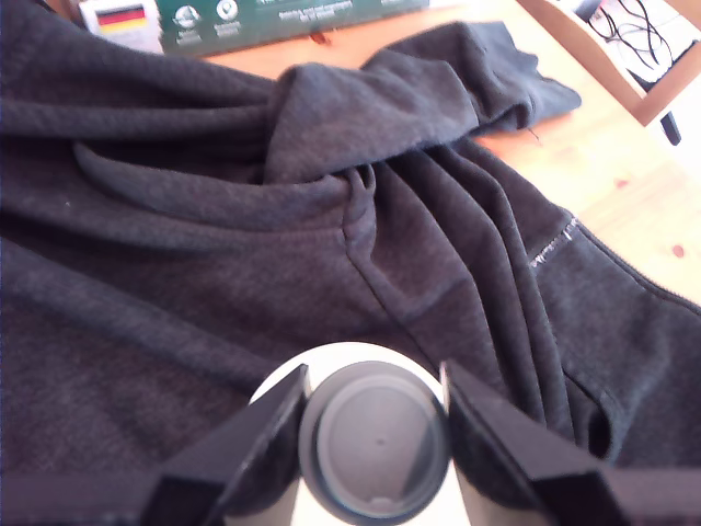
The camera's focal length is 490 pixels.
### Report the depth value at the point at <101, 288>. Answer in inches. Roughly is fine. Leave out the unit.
10

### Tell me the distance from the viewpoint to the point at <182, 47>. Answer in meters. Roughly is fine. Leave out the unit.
0.36

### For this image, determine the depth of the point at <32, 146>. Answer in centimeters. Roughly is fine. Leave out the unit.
27

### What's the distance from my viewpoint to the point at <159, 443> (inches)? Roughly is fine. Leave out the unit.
9

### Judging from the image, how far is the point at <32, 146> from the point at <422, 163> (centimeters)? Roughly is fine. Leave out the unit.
22

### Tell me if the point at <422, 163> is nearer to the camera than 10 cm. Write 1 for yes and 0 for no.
0

